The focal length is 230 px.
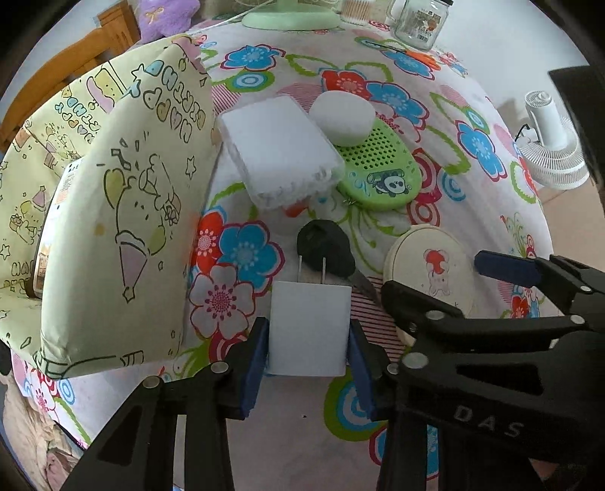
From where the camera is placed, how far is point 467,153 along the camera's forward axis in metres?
0.178

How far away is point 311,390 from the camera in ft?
0.399

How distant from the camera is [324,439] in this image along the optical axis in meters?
0.114

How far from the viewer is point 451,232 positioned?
0.501 feet

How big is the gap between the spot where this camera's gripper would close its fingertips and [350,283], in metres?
0.037

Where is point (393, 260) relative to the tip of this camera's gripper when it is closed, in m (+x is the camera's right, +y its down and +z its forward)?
(0.054, -0.037, 0.002)

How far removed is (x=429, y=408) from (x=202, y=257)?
13.7 centimetres

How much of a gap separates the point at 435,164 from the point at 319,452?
0.785 feet

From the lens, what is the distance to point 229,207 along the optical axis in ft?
0.467

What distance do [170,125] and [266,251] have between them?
0.293 ft

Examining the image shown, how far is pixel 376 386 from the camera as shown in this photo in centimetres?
6.7

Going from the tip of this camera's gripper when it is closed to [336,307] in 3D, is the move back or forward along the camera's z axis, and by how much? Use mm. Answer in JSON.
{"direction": "back", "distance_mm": 23}

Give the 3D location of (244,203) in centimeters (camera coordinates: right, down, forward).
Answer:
(-3.9, -3.9, 14.4)

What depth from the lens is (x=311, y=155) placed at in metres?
0.123

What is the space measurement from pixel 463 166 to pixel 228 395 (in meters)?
0.249

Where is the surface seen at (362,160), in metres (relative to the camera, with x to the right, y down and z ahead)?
(0.041, -0.073, 0.151)

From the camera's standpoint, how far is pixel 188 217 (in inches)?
4.51

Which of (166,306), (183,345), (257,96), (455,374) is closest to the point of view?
(455,374)

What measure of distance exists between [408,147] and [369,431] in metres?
0.220

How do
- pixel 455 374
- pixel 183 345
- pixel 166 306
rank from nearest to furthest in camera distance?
pixel 455 374 → pixel 166 306 → pixel 183 345

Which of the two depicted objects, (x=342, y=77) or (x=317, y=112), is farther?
(x=342, y=77)

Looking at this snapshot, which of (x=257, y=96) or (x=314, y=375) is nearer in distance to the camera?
(x=314, y=375)

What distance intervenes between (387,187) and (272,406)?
15.9cm

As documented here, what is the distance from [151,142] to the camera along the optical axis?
65mm

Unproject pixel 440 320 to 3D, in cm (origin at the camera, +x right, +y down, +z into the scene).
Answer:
(4.8, 2.0, 7.1)

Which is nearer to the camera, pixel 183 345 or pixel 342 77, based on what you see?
pixel 183 345

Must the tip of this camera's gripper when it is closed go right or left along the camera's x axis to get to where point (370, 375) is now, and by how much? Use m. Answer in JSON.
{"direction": "right", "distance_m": 0.023}
